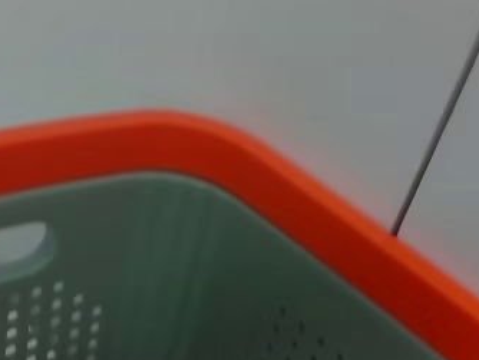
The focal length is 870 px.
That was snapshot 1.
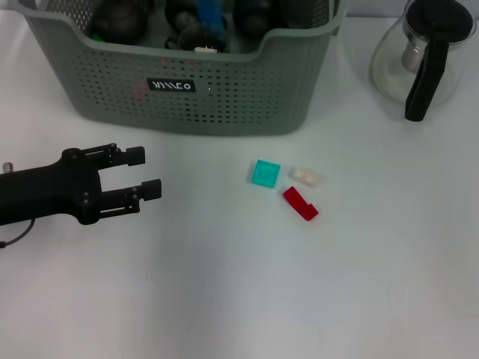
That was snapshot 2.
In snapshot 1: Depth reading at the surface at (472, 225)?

30.4 cm

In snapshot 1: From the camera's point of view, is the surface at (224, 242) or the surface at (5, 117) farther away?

The surface at (5, 117)

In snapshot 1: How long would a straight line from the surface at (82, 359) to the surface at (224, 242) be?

10.2 cm

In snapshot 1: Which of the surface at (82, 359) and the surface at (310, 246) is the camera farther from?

The surface at (82, 359)

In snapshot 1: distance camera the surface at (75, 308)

37.1 cm

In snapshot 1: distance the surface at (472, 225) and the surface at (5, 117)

26.3 cm

